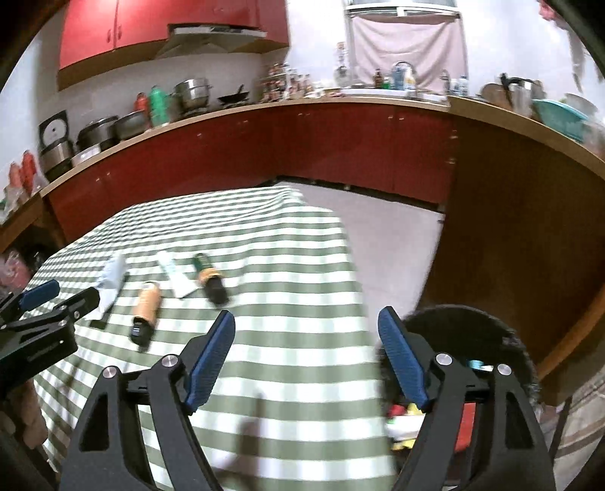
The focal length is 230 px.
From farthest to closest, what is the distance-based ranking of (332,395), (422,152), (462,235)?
(422,152) > (462,235) > (332,395)

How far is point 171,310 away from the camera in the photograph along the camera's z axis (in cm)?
20.9

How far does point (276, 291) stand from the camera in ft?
0.700

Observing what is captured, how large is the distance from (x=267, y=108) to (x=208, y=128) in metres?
0.615

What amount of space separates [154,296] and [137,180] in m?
1.250

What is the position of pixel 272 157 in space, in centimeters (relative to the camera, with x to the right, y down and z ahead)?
(-29.7, -87.1, 193.8)

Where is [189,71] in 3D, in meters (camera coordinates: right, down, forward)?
(-1.002, -1.587, 1.342)

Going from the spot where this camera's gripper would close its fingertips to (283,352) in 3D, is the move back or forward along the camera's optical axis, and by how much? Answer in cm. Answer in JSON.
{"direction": "forward", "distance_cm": 3.5}

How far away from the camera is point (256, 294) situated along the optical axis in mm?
211

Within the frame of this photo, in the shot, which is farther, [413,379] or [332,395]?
[332,395]

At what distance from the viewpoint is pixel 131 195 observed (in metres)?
1.021

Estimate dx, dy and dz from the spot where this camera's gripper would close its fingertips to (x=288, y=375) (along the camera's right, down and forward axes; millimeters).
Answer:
(-13, 50, 20)

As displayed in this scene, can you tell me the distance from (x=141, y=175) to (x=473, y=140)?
148.4 cm

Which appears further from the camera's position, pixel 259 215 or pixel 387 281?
pixel 387 281

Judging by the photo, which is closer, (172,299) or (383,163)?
(172,299)

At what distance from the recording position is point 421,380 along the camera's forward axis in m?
0.066

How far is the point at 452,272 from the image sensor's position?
20.57 inches

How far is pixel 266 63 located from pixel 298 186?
153.9 centimetres

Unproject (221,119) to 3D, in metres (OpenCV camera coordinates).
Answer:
(-0.592, -0.958, 1.363)

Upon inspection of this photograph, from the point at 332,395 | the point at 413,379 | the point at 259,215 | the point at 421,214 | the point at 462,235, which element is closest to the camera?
the point at 413,379

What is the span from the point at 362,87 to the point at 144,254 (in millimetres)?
2263

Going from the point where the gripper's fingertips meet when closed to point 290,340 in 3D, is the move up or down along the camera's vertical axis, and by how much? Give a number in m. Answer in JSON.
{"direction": "down", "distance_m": 0.030}

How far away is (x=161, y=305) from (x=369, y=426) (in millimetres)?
229

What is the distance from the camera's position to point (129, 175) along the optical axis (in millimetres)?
973

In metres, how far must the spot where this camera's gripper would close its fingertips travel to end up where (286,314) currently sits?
0.067

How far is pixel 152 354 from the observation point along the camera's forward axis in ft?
0.540

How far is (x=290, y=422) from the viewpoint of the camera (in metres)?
0.122
